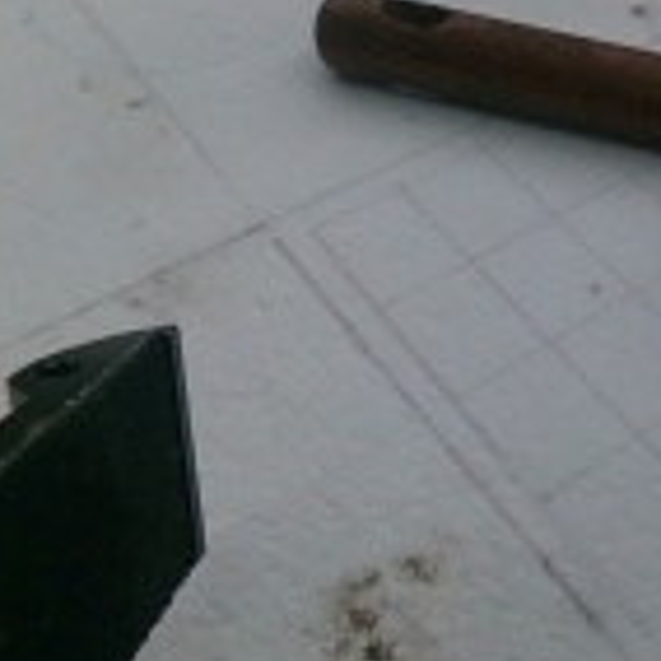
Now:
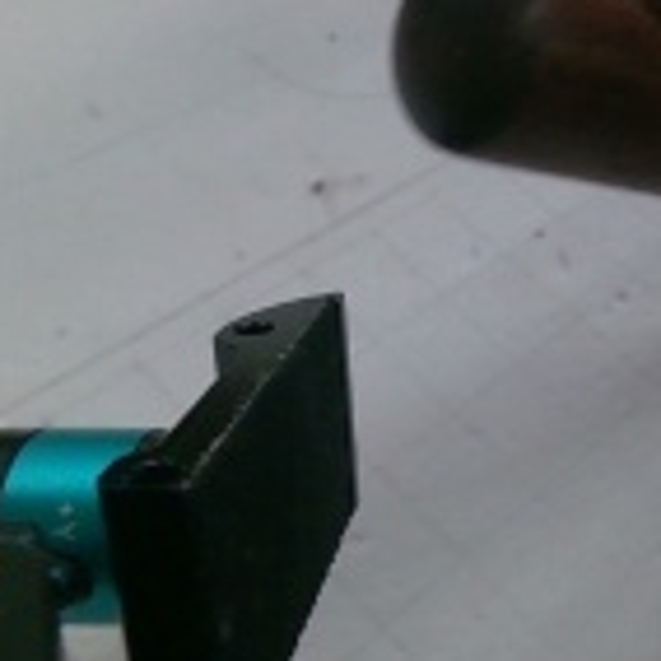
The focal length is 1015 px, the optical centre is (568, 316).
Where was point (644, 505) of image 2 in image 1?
out of view
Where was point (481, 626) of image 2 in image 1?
out of view
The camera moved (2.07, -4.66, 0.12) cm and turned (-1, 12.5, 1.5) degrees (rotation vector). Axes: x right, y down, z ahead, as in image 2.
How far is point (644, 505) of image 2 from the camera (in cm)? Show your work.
Match in image 1: out of view, so can't triangulate
Depth ≈ 19.9 cm
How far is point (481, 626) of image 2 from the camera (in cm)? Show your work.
Match in image 1: out of view, so can't triangulate
Depth ≈ 17.7 cm
